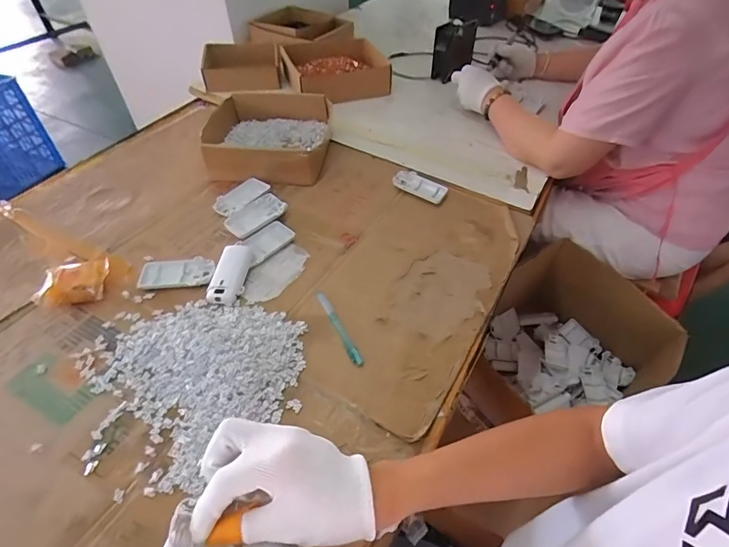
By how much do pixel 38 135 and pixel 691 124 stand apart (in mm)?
2088

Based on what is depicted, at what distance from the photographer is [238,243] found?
0.649m

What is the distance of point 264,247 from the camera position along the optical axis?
66.1 centimetres

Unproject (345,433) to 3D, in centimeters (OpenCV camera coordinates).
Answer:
(-1.9, 17.6, 48.3)

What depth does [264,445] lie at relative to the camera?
0.316 m

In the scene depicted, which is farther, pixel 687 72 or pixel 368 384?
pixel 687 72

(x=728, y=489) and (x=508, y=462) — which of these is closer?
(x=728, y=489)

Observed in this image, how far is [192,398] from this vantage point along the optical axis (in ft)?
1.643

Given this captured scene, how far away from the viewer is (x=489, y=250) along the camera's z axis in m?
0.663

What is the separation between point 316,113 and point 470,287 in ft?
1.532

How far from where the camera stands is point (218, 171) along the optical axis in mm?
750

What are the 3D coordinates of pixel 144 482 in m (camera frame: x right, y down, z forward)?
(-0.217, 0.209, 0.454)

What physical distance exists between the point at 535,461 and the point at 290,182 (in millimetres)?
564

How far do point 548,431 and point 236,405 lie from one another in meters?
0.323

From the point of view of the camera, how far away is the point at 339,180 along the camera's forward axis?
76.4cm

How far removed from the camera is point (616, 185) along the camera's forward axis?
76.2cm

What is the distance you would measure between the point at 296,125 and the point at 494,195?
1.308 feet

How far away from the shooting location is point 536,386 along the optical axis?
80.8 centimetres

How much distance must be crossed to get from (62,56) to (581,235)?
8.638 feet

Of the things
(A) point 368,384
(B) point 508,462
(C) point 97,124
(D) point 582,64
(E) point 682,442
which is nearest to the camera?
(E) point 682,442

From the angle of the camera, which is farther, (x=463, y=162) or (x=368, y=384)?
(x=463, y=162)

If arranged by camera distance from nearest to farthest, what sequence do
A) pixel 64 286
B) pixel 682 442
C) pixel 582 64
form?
1. pixel 682 442
2. pixel 64 286
3. pixel 582 64

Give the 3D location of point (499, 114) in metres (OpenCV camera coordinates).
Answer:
(0.255, -0.298, 0.796)
